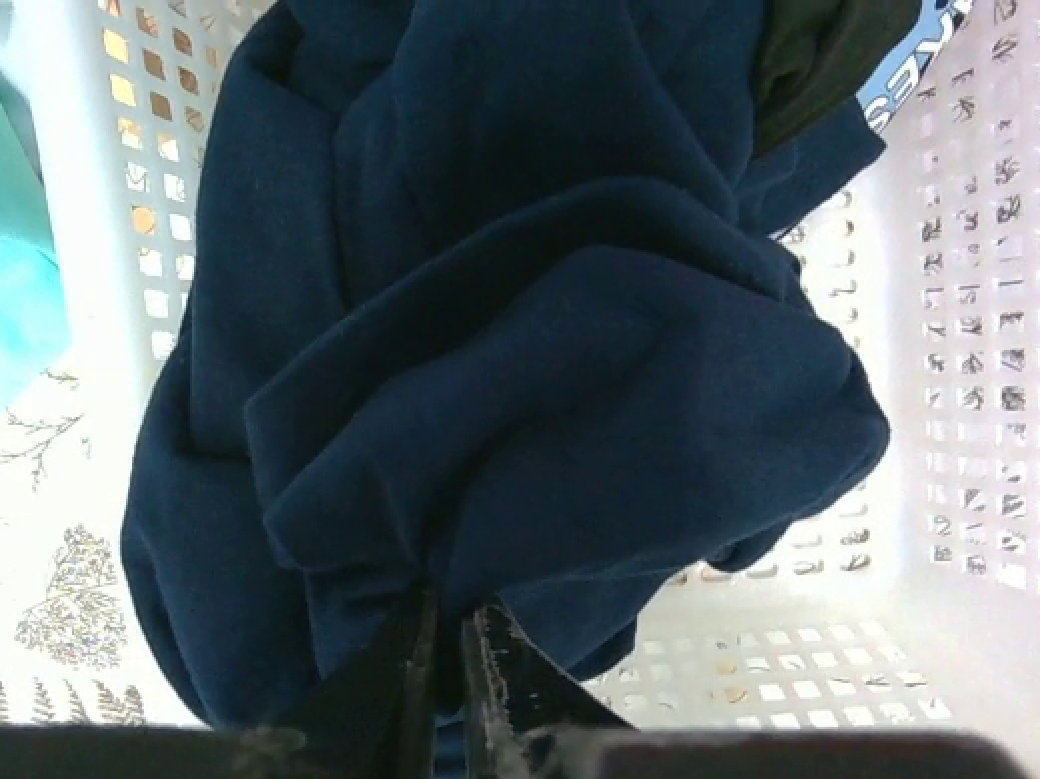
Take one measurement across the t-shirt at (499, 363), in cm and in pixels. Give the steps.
Real size ≈ 14.6 cm
Opposite edges: (167, 363), (860, 363)
Apparent size = 860 - 167 = 693 px
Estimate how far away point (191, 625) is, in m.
0.167
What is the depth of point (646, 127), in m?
0.136
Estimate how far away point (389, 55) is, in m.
0.178
